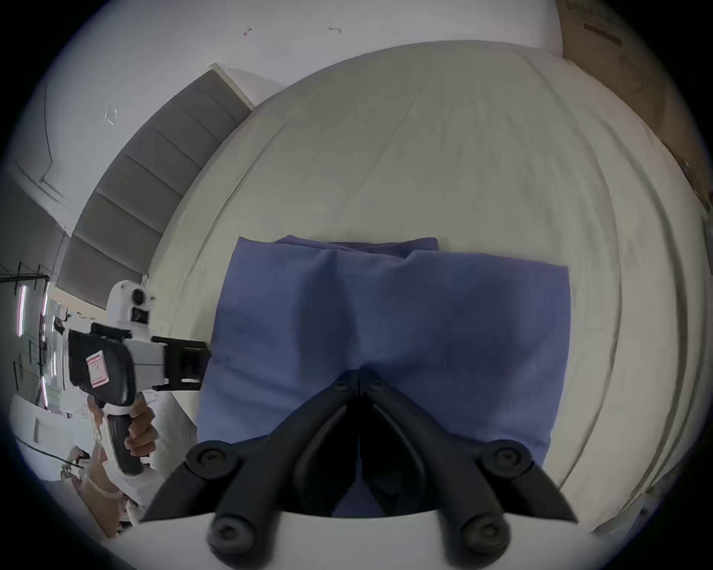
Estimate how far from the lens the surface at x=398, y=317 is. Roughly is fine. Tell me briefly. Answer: The camera is 115 mm from the surface at x=398, y=317.
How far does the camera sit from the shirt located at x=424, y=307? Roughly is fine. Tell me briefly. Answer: Looks like 111 mm.
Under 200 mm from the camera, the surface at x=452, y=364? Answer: Yes
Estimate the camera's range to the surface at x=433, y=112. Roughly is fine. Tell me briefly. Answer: That's 185 mm.
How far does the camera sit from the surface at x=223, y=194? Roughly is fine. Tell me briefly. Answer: 324 mm, roughly.
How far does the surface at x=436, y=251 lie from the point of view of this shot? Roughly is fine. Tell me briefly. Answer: 122 mm from the camera.
